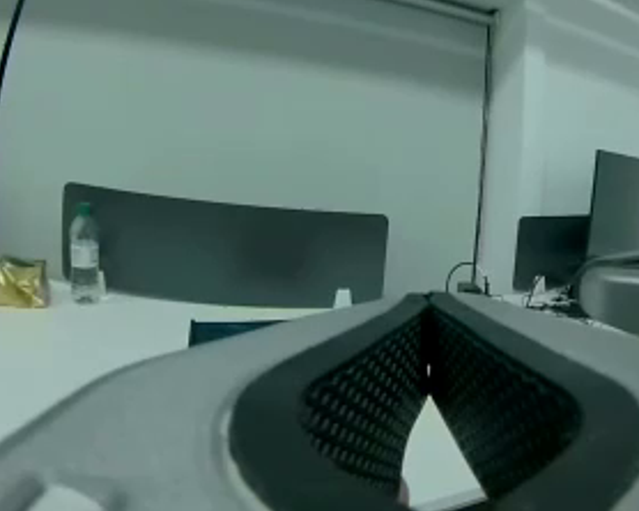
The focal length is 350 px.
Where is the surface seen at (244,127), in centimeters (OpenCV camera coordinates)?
(-25.2, -38.7, 108.8)

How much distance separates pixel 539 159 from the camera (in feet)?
3.165

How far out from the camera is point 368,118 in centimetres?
110.3

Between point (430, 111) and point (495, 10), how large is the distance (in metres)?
0.520

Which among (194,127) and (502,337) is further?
(194,127)

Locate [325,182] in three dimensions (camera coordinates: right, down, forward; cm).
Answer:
(1.4, -23.2, 114.7)

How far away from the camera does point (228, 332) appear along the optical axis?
67.5 cm

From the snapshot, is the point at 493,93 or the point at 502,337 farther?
the point at 493,93

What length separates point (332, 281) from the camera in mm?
944

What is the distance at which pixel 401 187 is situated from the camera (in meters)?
1.170

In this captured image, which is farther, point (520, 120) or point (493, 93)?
point (493, 93)

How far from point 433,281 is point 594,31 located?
1235mm

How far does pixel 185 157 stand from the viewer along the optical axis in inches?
43.34

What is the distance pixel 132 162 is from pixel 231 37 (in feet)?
1.658

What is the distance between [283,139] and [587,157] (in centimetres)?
113.8

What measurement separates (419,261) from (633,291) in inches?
45.47

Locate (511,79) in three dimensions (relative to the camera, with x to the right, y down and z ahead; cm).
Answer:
(65.2, -58.7, 96.2)

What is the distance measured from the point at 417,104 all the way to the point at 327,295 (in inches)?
27.84

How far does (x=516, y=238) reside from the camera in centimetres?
101.9

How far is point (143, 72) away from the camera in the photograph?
3.362 ft

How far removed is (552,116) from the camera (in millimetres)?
973
